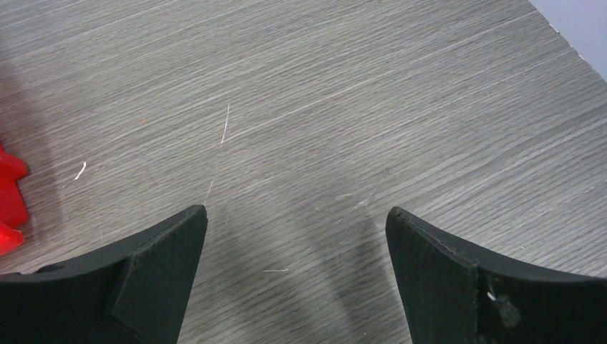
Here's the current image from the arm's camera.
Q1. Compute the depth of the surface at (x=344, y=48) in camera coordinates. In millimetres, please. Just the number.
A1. 215

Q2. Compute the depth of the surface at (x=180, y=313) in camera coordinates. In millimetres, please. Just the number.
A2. 120

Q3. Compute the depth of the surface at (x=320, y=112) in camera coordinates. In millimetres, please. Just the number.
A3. 198

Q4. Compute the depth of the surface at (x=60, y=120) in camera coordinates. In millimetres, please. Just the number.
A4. 201

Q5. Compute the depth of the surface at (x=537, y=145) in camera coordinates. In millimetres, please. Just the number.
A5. 188

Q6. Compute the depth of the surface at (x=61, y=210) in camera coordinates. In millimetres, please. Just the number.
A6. 180

